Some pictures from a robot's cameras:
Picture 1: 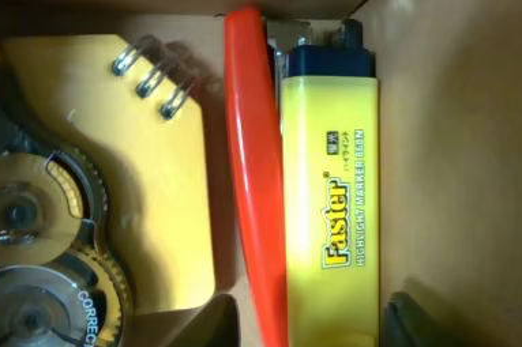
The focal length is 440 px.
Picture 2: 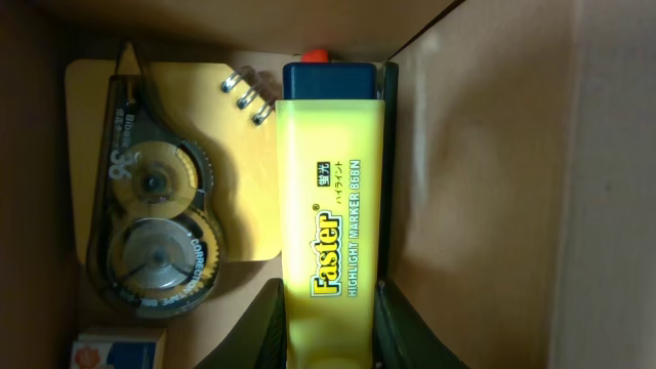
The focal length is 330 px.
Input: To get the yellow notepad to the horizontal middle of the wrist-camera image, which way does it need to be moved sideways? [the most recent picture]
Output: right
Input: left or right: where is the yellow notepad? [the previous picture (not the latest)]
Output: left
